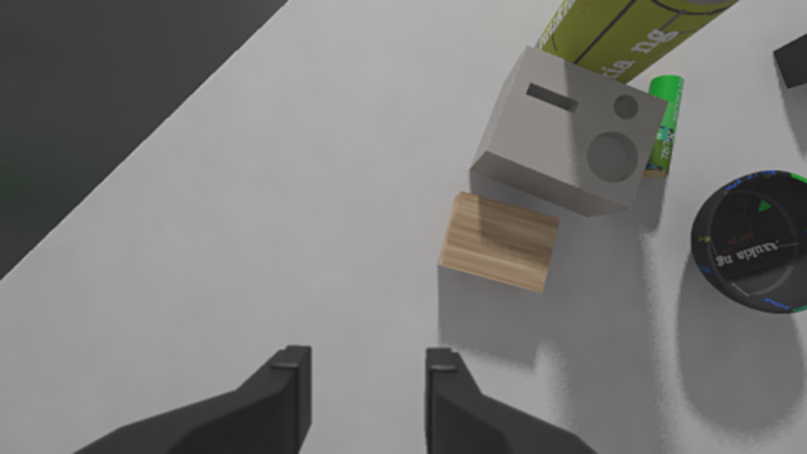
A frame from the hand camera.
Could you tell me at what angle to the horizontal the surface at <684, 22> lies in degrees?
90 degrees.
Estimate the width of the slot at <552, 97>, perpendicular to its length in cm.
0.8 cm.
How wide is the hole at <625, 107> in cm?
1.6 cm.
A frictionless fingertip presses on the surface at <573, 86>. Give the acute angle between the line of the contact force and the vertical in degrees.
0 degrees.
